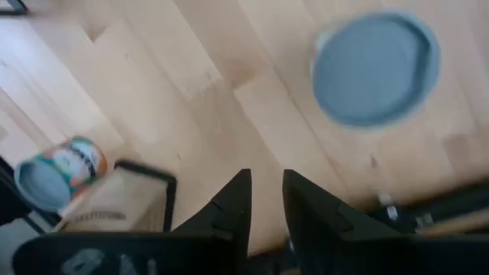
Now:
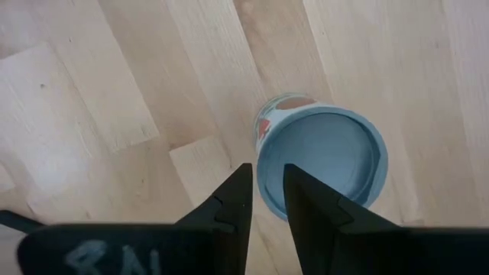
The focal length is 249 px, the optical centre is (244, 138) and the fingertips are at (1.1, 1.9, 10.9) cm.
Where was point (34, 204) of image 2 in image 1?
[140, 151]
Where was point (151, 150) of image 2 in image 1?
[217, 90]
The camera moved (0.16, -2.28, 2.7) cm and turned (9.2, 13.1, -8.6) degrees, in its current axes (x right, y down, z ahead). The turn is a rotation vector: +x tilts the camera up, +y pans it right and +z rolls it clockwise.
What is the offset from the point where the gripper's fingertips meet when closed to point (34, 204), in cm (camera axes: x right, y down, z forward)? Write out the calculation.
In image 1: (140, 151)
Lens distortion: small
Without the rotation = (140, 151) rotated by (-9.2, -13.1, 8.6) degrees = (58, 173)
Disparity in y = 173 - 204 = -31 px
Pixels from centre = 173 - 138 = 35 px
Depth = (focal length × move down - pixels from centre × move ahead) / disparity = (249 × (-2.28) - 35 × 2.7) / (-31) = (-567.72 - 94.5) / (-31) = -662.22 / (-31) = 21.4 cm
Right of the camera ≈ -18.3 cm
Down from the camera ≈ 5.7 cm
Offset = (right, down, depth) - fingertips = (-18.3, 5.7, 21.4) - (1.1, 1.9, 10.9) = (-19.4, 3.8, 10.5) cm
Would closing now pinch that exact spot? no
